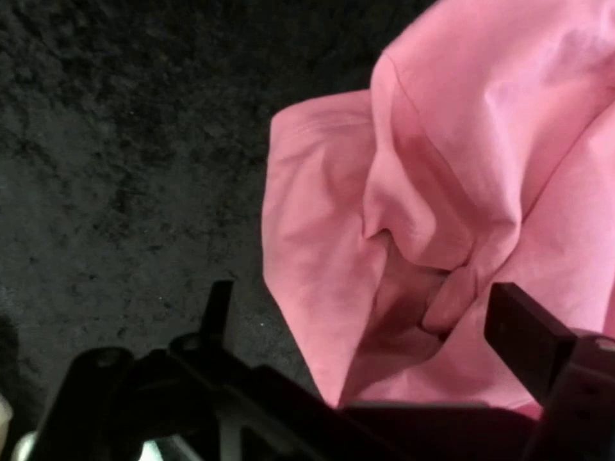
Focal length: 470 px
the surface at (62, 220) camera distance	23.4 cm.
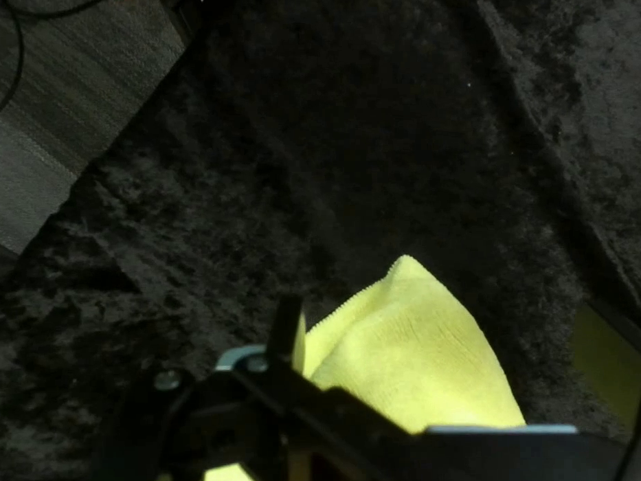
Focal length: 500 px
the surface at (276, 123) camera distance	24.2 cm.
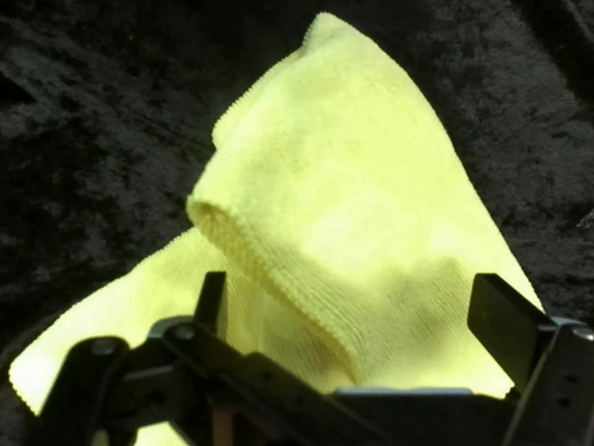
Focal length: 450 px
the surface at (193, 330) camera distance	11.4 cm.
